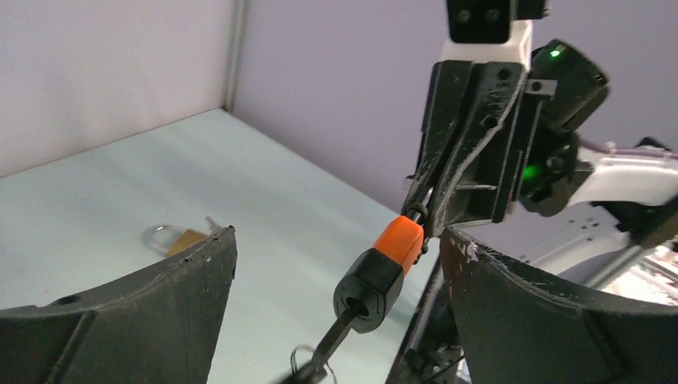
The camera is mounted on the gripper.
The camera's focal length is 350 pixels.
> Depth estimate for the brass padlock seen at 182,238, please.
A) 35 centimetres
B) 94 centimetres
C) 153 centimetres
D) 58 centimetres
D)
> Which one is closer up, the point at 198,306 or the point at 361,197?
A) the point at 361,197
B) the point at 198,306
B)
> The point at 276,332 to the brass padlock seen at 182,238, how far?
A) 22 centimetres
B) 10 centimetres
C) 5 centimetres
A)
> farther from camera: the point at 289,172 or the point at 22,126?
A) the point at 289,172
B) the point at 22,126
A)
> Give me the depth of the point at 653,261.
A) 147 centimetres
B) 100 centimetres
B)
